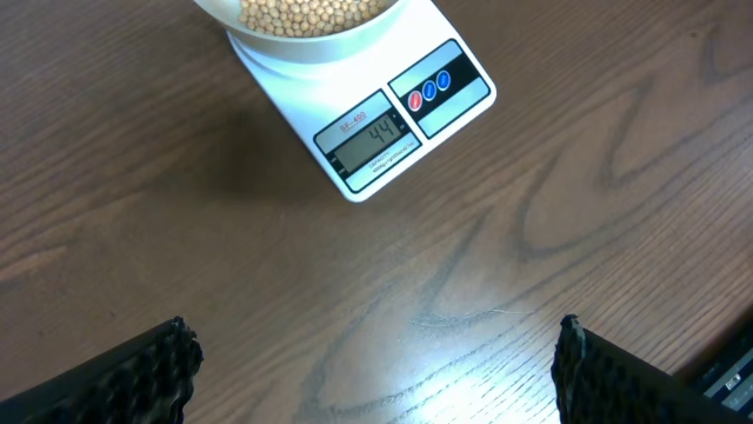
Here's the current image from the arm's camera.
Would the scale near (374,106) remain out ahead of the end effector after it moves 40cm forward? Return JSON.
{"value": false}

